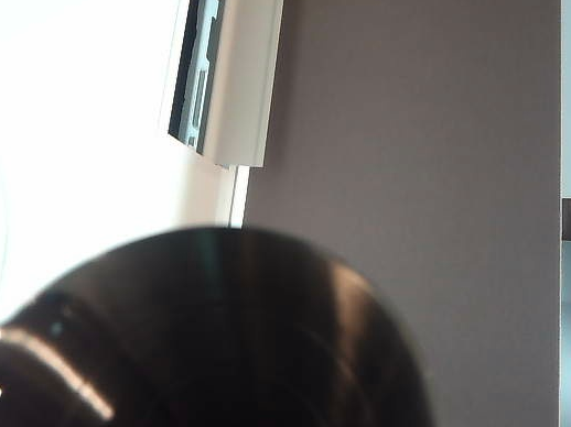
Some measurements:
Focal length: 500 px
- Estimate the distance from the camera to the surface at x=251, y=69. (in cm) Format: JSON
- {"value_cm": 55.9}
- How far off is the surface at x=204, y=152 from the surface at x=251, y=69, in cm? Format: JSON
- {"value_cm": 11.0}
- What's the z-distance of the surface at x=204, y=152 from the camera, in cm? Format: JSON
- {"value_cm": 53.2}
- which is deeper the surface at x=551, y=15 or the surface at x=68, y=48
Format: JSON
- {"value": "surface at x=551, y=15"}
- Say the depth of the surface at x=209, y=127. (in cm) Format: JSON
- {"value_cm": 54.2}
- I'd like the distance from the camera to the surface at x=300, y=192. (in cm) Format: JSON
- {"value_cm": 54.5}
